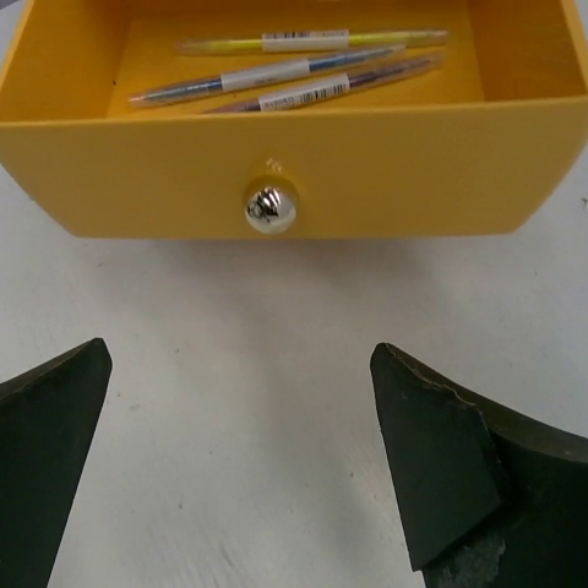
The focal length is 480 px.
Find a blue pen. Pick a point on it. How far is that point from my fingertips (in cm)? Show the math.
Where the fingertips would meet: at (238, 354), depth ≈ 14.9 cm
Blue pen: at (271, 74), depth ≈ 25.8 cm
Ahead = object depth − fingertip depth = 25.8 − 14.9 = 10.9 cm
Right of the fingertips ≈ 1.3 cm
Down from the fingertips ≈ -13.9 cm
Straight-line distance = √(ahead² + right² + down²) = √(10.9² + 1.3² + (-13.9)²) = 17.7 cm
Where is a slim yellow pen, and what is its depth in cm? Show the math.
Location: (300, 42)
Edge pixels: (178, 46), (447, 35)
Apparent size = √((447 − 178)² + (46 − 35)²) = 269 px
Physical size ≈ 14.9 cm
Distance = focal length × physical size / apparent size = 480 × 14.9 / 269 = 26.6 cm
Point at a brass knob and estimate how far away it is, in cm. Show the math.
Location: (271, 211)
Edge pixels: (245, 209), (295, 209)
Apparent size = 295 − 245 = 50 px
Physical size ≈ 2.0 cm
Distance = focal length × physical size / apparent size = 480 × 2.0 / 50 = 19.2 cm
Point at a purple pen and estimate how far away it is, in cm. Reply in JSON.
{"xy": [333, 86], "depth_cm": 25.4}
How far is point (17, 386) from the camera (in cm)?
10.4
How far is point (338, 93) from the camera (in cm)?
25.6
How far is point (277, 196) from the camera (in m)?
0.185
